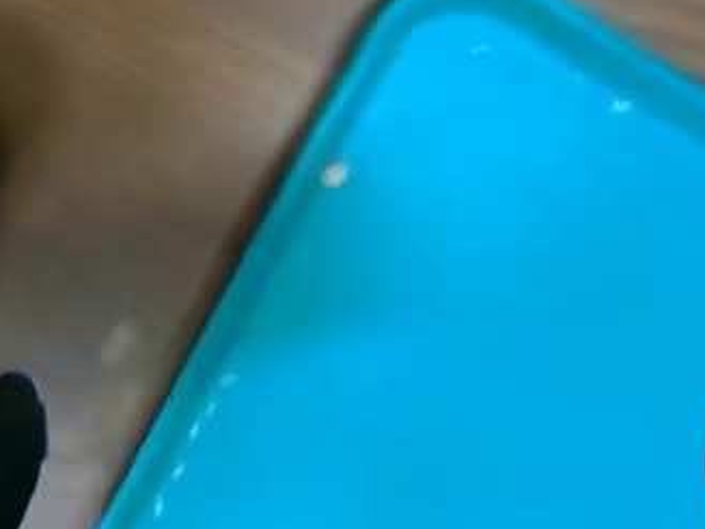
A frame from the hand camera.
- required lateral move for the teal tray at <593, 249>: right
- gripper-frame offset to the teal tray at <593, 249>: right by 8.9 cm, then down by 8.7 cm, then forward by 17.5 cm
